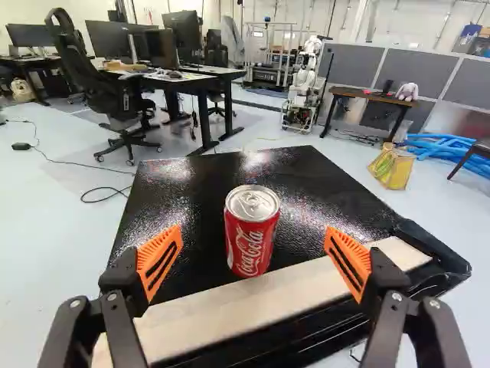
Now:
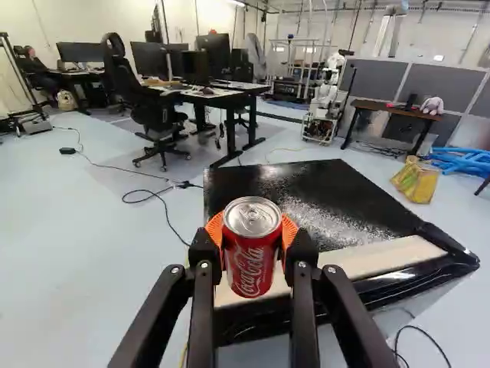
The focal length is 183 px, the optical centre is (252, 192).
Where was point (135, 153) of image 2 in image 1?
[98, 147]
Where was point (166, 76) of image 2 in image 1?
[130, 59]
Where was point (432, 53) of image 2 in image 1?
[408, 40]
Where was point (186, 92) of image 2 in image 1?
[150, 75]
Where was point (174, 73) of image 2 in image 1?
[139, 56]
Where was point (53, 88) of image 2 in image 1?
[6, 77]
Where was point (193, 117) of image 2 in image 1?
[164, 105]
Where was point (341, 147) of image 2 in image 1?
[320, 135]
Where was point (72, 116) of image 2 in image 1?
[28, 108]
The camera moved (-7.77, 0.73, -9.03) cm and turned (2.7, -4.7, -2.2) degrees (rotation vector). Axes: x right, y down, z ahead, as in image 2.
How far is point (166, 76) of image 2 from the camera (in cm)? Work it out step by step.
In image 1: (130, 59)
Lens distortion: small
With the camera's turn undone = (130, 59) rotated by (-2.7, 4.7, 2.2) degrees = (159, 74)
Shift in x = 159 − 166 = -7 px, too small to triangulate
Estimated depth ≈ 239.0 cm
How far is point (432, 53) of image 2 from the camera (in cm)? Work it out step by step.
In image 1: (408, 40)
Lens distortion: too large to triangulate
Estimated depth ≈ 501.9 cm
